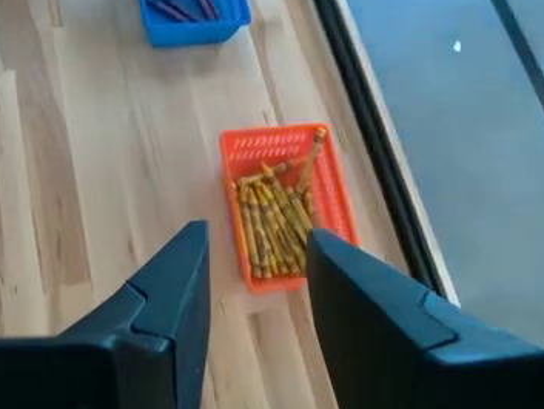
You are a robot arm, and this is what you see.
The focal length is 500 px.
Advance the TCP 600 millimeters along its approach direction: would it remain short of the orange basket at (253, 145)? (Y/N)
N

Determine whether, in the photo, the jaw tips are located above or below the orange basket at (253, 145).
below

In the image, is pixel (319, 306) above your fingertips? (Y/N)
N

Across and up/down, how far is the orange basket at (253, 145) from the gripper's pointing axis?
21 millimeters right, 104 millimeters down

